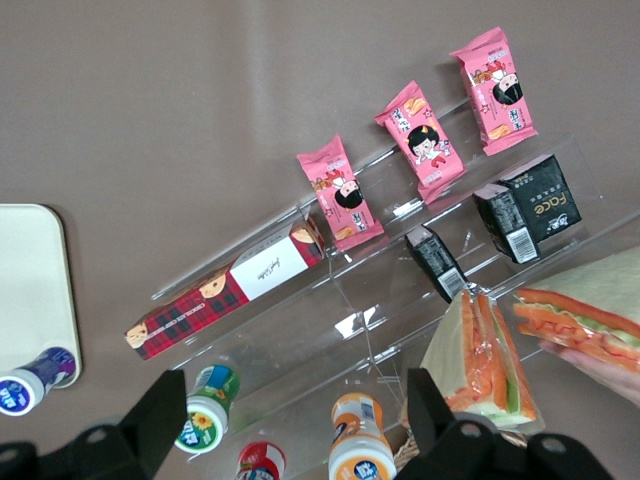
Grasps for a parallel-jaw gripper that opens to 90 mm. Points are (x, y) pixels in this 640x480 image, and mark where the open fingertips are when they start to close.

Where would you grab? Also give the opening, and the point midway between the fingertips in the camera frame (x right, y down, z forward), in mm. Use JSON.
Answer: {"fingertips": [[392, 161], [444, 128]], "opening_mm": 69, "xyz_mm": [109, -110, 445]}

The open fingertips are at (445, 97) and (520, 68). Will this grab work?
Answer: Yes

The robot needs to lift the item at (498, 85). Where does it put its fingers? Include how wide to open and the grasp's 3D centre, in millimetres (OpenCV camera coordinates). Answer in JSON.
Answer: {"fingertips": [[456, 122], [523, 89]], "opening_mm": 82, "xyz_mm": [187, -152, 434]}

